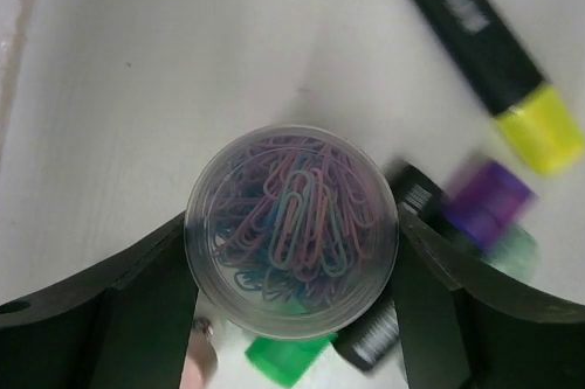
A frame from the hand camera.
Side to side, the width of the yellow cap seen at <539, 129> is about 2.5 centimetres.
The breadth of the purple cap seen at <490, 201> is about 3.1 centimetres.
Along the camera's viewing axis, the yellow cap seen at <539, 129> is 18.5 centimetres out.
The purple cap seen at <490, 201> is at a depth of 18.7 centimetres.
